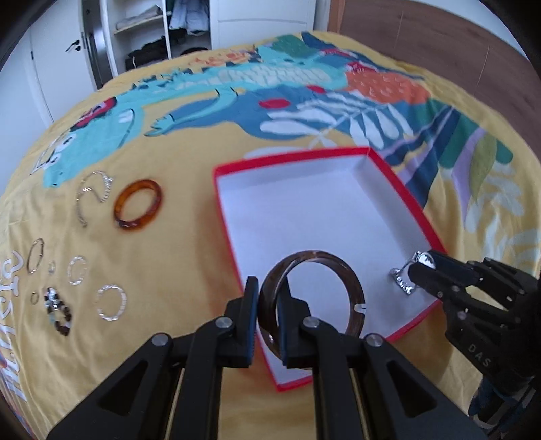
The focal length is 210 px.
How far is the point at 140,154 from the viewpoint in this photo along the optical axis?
0.274m

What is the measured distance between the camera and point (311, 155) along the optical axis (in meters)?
0.226

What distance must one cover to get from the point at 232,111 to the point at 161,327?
0.357 m

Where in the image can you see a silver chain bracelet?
(93, 190)

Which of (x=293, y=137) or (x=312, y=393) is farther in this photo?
(x=293, y=137)

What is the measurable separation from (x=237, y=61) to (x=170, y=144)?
0.550 metres

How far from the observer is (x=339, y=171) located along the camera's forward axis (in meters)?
0.255

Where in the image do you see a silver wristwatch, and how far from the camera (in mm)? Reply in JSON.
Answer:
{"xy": [402, 283], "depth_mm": 178}

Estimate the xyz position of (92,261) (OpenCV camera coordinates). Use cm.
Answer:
(-21.2, 3.9, 18.2)

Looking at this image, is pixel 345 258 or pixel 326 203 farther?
pixel 326 203

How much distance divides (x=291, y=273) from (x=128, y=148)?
0.332 m

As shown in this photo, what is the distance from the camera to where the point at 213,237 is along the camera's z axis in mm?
202

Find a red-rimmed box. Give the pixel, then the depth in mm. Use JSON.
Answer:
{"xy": [399, 183], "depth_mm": 208}

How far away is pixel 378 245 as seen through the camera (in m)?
0.206

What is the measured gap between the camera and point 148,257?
18.9 cm

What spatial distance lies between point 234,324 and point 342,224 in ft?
0.574

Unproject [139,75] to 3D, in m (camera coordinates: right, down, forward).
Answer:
(-0.599, -0.708, 0.628)

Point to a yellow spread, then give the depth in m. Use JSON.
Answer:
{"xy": [189, 257], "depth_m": 0.190}

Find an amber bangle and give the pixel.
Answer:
[139, 205]

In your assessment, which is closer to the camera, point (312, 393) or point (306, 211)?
point (312, 393)

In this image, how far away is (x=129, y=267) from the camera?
0.597ft

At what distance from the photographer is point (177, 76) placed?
0.499m

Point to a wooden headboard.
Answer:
[440, 44]
